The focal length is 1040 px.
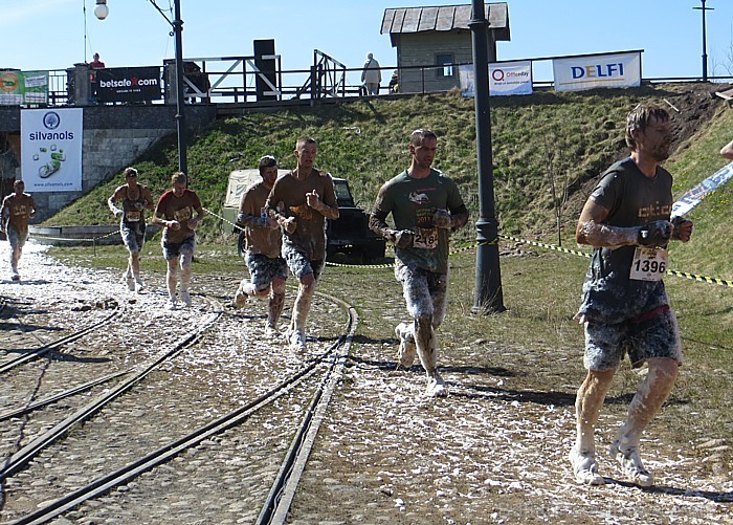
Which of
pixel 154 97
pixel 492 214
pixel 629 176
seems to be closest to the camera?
pixel 629 176

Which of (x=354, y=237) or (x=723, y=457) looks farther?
(x=354, y=237)

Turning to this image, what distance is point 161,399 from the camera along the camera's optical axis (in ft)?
26.2

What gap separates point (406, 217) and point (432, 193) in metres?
0.27

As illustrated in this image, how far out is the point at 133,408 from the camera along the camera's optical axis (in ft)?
25.2

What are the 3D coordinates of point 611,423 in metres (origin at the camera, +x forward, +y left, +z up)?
(6.91, -1.62, -1.07)

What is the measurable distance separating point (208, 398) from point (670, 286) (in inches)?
375

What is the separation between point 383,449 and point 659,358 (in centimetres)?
184

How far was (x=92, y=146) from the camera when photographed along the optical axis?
37875 mm

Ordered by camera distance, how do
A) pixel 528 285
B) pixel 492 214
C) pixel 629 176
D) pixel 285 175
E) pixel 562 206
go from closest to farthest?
pixel 629 176
pixel 285 175
pixel 492 214
pixel 528 285
pixel 562 206

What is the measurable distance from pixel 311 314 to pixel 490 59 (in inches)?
1220

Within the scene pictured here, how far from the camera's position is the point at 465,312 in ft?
43.7

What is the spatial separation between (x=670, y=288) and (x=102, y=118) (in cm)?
2735

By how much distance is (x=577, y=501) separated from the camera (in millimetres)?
5117

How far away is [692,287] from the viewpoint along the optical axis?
14945 millimetres

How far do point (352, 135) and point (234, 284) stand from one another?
18.0 meters

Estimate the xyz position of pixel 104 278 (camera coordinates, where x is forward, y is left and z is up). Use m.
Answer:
(19.12, 4.81, -0.29)

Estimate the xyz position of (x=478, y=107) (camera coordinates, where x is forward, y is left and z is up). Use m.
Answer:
(13.04, -1.39, 1.94)

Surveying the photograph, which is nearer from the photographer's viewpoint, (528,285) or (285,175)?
(285,175)

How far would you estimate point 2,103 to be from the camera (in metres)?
38.9

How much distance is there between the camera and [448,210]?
26.8ft

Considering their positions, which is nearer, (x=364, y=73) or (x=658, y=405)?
(x=658, y=405)

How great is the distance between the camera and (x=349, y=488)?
18.0ft
